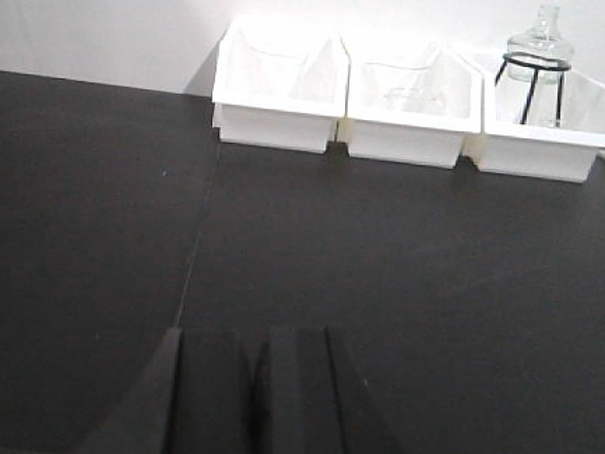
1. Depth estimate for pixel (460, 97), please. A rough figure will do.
86 cm
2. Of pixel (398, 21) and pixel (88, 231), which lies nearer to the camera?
Pixel (88, 231)
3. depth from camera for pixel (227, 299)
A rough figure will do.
50 cm
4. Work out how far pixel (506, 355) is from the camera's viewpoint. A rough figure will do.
49 cm
